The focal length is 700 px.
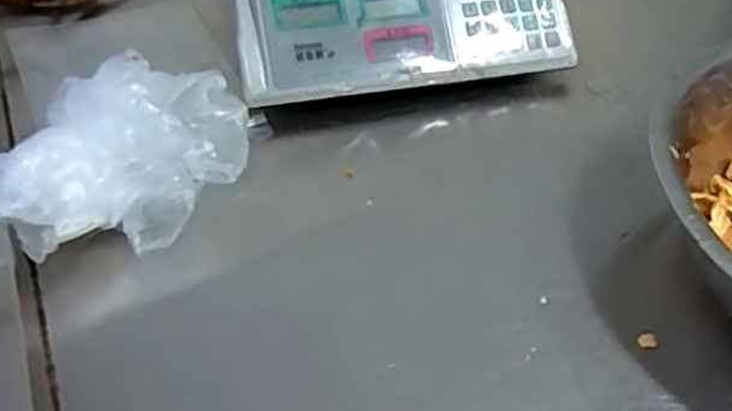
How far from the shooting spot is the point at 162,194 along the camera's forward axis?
1.559 feet

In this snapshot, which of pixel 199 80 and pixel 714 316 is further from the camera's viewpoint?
pixel 199 80

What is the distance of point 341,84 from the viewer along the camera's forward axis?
566mm

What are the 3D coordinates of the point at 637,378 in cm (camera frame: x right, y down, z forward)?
(17.2, 10.9, 42.9)

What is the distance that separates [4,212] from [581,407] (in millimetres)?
353

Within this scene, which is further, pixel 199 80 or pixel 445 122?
pixel 445 122

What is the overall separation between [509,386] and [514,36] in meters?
0.299

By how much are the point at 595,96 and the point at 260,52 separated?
29.4cm

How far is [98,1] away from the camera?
25.20 inches

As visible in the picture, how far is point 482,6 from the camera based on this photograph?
0.572 meters

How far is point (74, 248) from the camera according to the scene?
49.5cm

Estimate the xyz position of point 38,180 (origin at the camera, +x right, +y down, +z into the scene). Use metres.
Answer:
(-0.188, -0.017, 0.443)

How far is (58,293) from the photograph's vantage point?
0.500m

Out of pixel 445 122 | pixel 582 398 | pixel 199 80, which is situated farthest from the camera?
pixel 445 122

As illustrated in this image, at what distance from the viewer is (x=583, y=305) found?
468 mm

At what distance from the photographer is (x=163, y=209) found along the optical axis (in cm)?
48.4

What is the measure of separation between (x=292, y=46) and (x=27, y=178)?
0.204 m

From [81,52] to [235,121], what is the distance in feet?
0.528

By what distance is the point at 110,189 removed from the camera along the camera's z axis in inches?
18.10

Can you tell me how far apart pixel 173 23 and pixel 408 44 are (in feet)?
0.636

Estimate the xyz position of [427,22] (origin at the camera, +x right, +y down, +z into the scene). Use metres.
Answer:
(0.052, -0.150, 0.558)

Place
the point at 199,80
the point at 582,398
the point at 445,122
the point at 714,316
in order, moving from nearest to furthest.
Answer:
the point at 582,398 < the point at 714,316 < the point at 199,80 < the point at 445,122
